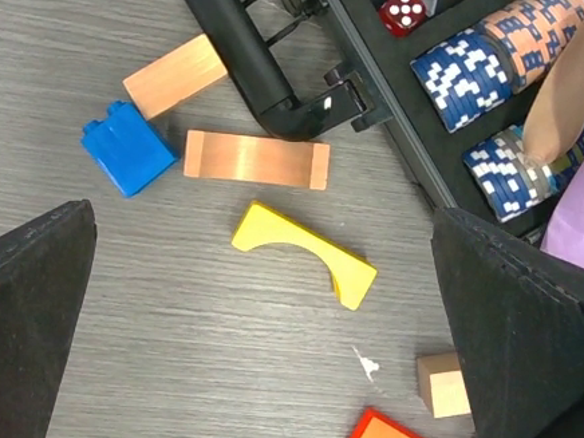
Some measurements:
Assuming the wooden block located at (182, 74) stays put, should the blue block located at (123, 145) be carried down or up in the picture to reach it? Answer in JSON.

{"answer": "up"}

Looking at the gripper camera image, is the blue block located at (123, 145) narrower than 8 cm? Answer in JSON.

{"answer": true}

The wooden block located at (182, 74) narrower than 1 cm? Answer in JSON.

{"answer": false}

